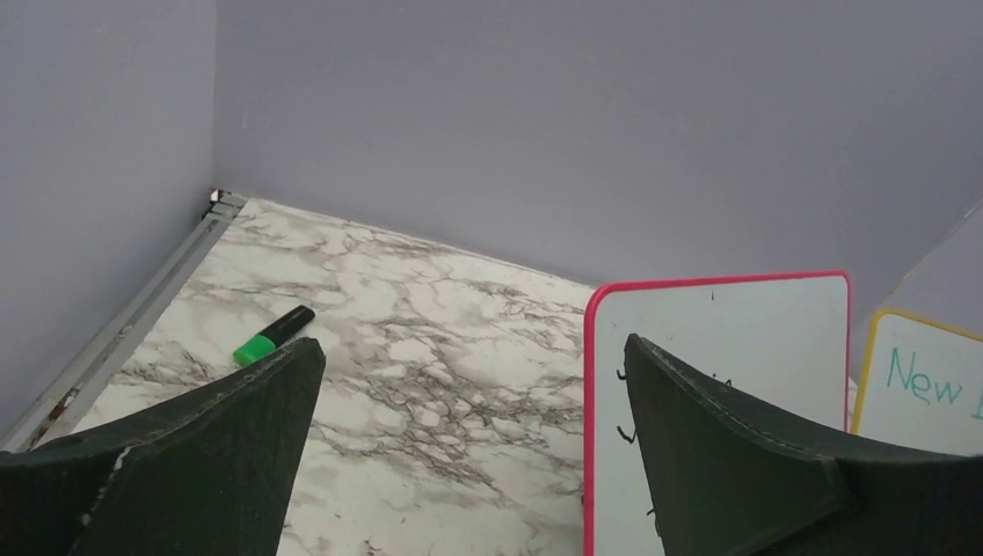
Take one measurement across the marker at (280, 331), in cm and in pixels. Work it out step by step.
Actual size: about 9.9 cm
Opposite edges: (236, 363), (311, 310)
Size in the image = sqrt((311 - 236)^2 + (363 - 310)^2) = 92 px
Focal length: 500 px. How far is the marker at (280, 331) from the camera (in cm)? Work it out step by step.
Depth = focal length * actual size / size in the image = 500 * 9.9 / 92 = 53.8 cm
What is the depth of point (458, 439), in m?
0.518
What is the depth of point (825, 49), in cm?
68.2
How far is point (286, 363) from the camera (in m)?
0.122
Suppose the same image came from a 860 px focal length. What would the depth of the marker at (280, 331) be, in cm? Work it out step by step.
Depth = focal length * actual size / size in the image = 860 * 9.9 / 92 = 92.5 cm
